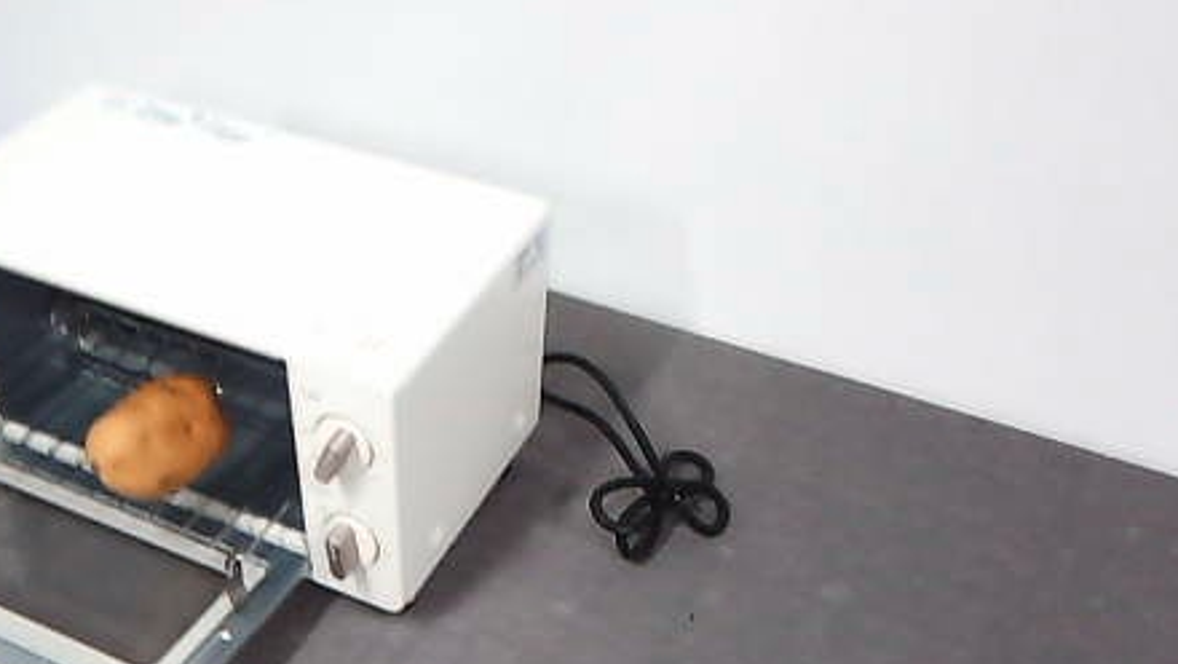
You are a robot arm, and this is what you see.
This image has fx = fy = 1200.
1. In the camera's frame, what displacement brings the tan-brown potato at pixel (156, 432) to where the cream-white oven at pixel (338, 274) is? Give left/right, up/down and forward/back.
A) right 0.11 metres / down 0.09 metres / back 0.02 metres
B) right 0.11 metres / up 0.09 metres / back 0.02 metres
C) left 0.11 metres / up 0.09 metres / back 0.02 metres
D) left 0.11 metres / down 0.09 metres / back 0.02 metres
B) right 0.11 metres / up 0.09 metres / back 0.02 metres
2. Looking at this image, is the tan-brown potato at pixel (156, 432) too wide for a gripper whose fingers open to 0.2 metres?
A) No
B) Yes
A) No
